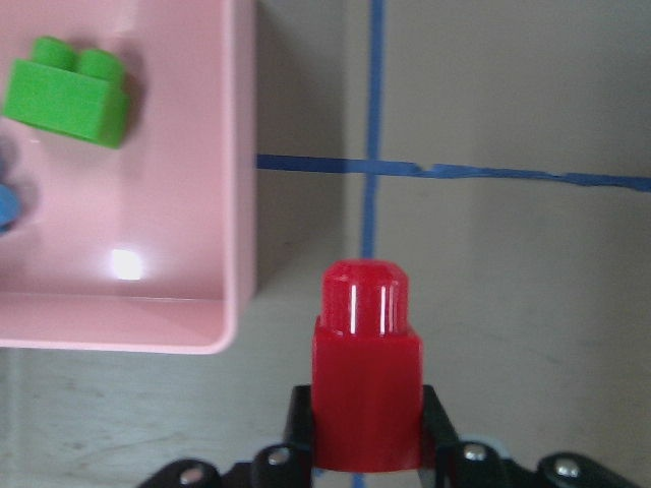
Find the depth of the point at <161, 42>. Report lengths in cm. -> Roughly 31.8 cm from the viewpoint.
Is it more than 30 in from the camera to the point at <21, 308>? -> No
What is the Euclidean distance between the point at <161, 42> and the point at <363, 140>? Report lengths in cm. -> Somewhere around 15.2 cm.
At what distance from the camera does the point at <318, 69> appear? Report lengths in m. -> Roughly 0.319 m.
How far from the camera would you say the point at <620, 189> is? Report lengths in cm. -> Around 31.6 cm.
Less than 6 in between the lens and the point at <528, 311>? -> No
